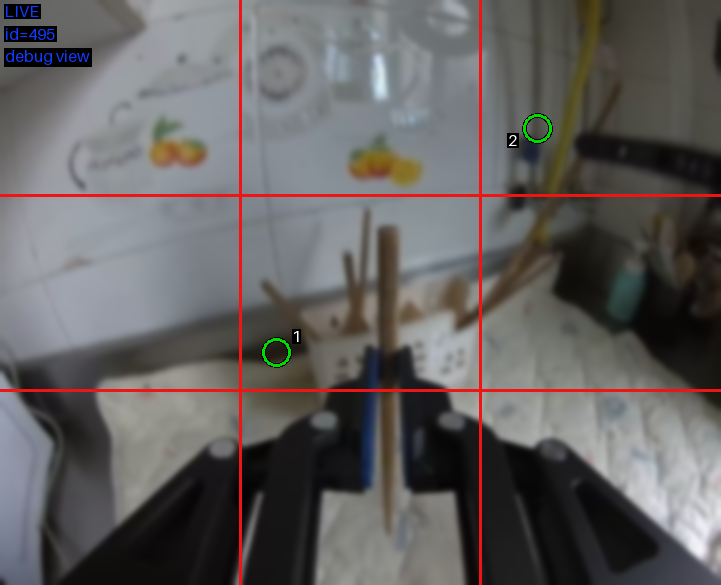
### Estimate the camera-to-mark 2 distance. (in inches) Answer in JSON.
{"estimate_in": 15.2}

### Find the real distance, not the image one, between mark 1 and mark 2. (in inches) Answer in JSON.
{"estimate_in": 19.0}

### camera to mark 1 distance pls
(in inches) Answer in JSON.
{"estimate_in": 16.3}

